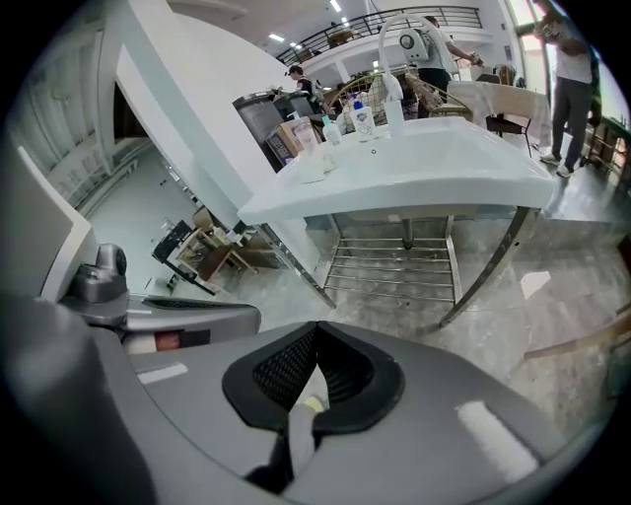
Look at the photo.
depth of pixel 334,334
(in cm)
8 cm

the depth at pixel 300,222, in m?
1.07 m

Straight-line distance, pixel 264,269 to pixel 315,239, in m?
0.72 m

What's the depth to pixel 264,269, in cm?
154 cm

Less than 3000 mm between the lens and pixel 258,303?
yes

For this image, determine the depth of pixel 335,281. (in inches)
43 in

